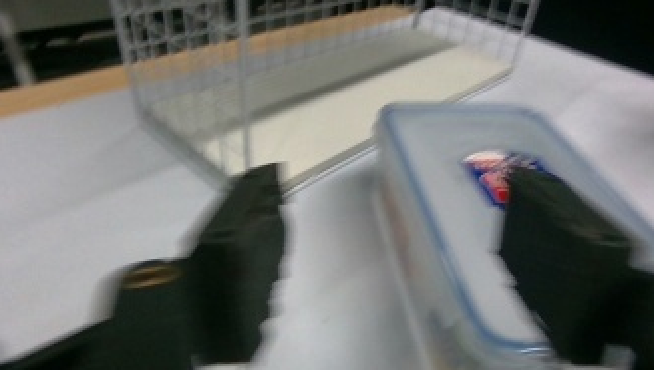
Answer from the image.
Input: What's the depth to the surface at column 488, row 168? In centimeters, please. Digits only.
Output: 24.0
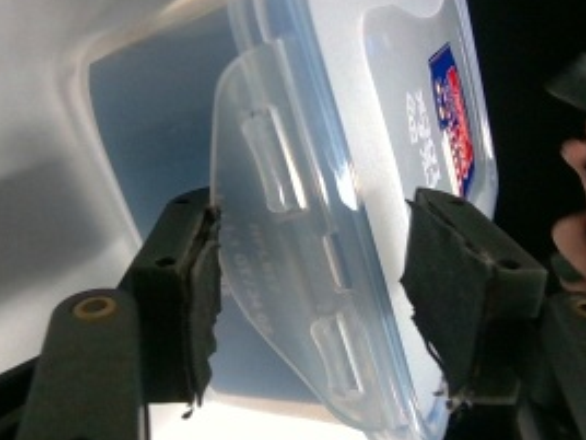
Input: What's the depth to the surface at column 563, row 309? In centimeters, please. Digits only.
Output: 6.8
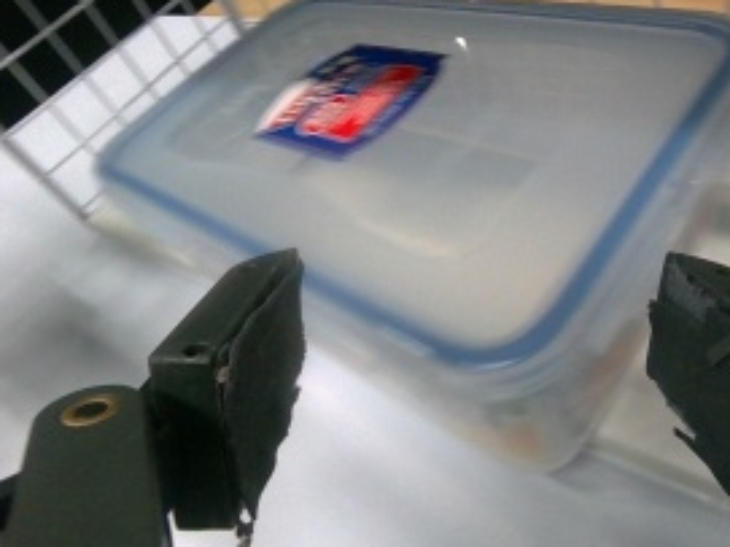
Input: What's the depth to the surface at column 106, row 313? In centimeters, please. Digits only.
Output: 29.8
